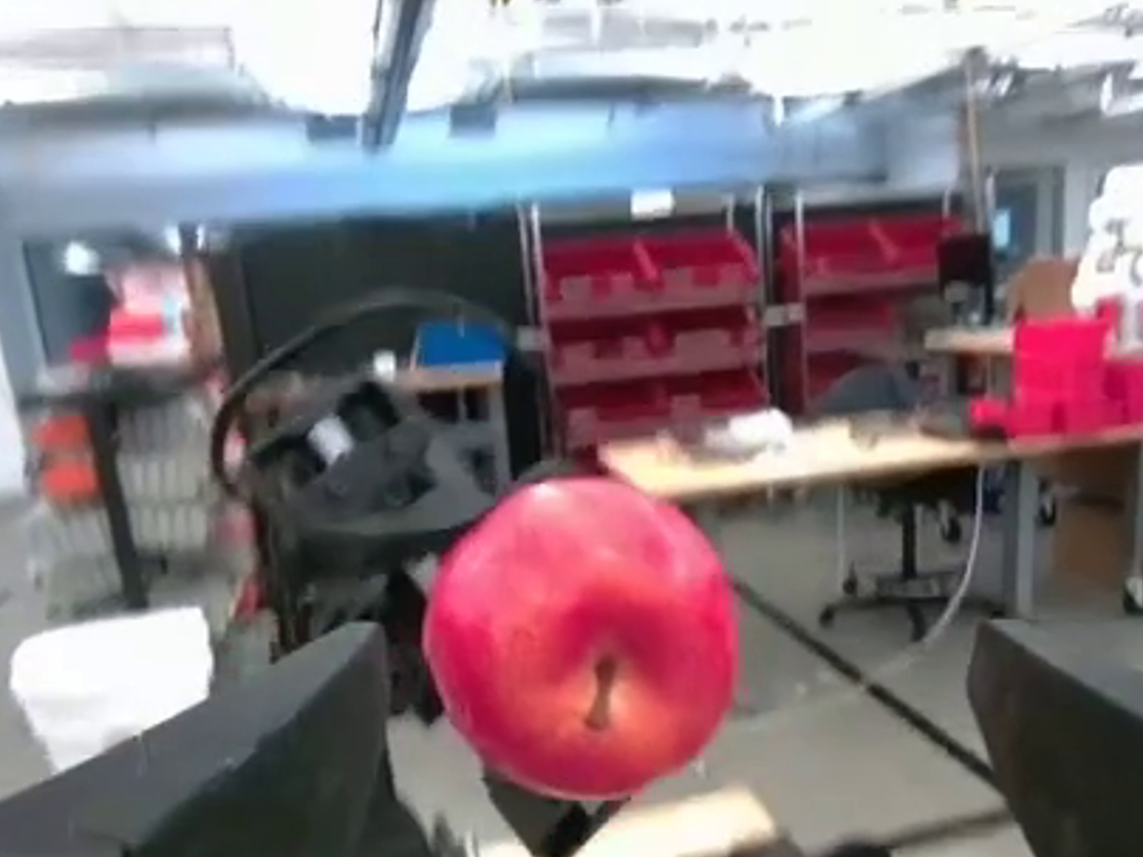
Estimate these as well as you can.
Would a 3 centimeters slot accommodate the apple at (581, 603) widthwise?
no
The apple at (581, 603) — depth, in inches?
roughly 8.2 inches
